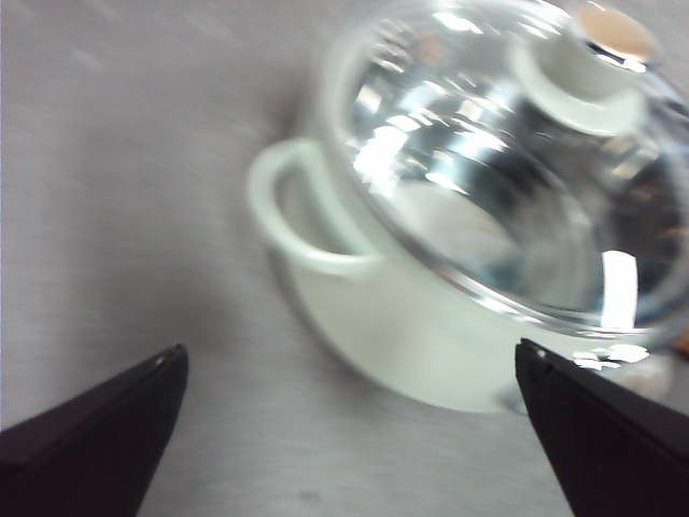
Estimate the camera's range to the pot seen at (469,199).
Around 40.5 cm.
Estimate the camera's range to the lid.
Around 38.9 cm.
How far do I need to slide sideways to line up with the lid?
Right 12.7 cm.
is the pot more right than the gripper fingers
Yes.
